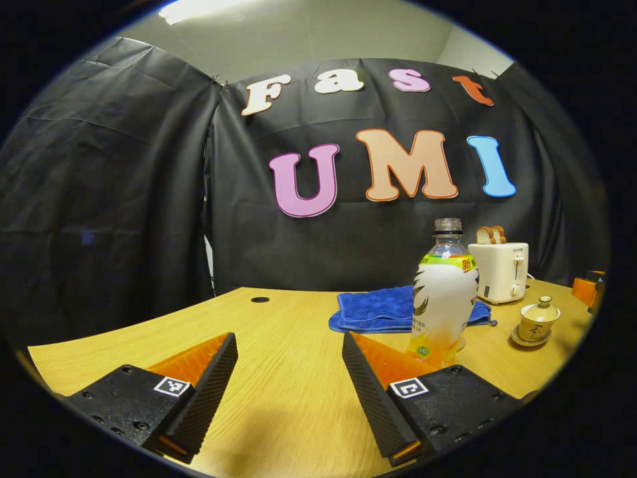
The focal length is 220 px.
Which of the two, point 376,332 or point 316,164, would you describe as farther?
point 316,164

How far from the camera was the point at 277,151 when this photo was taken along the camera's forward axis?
0.91 m

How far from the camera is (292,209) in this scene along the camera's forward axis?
87.5 centimetres

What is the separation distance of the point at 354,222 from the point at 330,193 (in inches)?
6.26

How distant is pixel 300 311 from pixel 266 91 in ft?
4.25

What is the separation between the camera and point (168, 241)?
0.66m

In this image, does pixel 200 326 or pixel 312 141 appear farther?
pixel 312 141

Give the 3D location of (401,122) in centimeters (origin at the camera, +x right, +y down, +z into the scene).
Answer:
(37.3, -56.9, 74.6)

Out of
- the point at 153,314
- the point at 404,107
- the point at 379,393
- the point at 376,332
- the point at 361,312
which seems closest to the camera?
the point at 379,393

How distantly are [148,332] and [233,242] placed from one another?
0.58m

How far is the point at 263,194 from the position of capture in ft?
2.94

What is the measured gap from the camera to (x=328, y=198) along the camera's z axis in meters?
0.83

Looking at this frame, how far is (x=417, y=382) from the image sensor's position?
6.5 cm

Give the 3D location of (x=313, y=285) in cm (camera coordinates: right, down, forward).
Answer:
(-1.8, 21.4, 83.8)

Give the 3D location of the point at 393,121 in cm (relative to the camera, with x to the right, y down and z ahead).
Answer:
(34.1, -57.6, 75.2)

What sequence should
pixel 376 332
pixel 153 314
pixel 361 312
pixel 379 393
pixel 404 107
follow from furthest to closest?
pixel 404 107, pixel 153 314, pixel 361 312, pixel 376 332, pixel 379 393

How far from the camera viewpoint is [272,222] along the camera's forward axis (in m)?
0.89

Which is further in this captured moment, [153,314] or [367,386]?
[153,314]

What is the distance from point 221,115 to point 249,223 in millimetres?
767

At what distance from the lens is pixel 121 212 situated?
503 millimetres

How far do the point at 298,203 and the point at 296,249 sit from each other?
215 millimetres

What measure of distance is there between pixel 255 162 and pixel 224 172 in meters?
0.16

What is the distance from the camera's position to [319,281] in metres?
0.83
